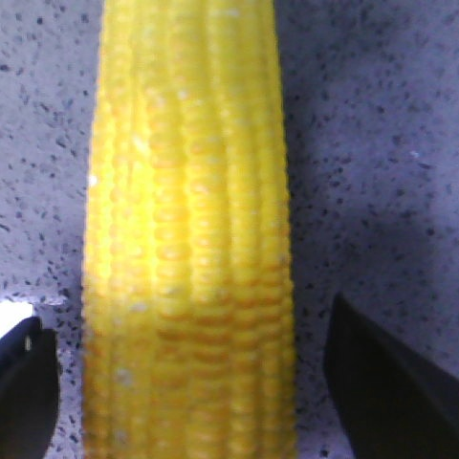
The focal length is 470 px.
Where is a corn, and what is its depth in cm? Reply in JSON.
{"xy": [189, 353], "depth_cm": 9.6}
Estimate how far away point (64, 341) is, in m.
0.144
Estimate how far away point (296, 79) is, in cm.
14.1
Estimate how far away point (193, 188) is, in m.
0.096
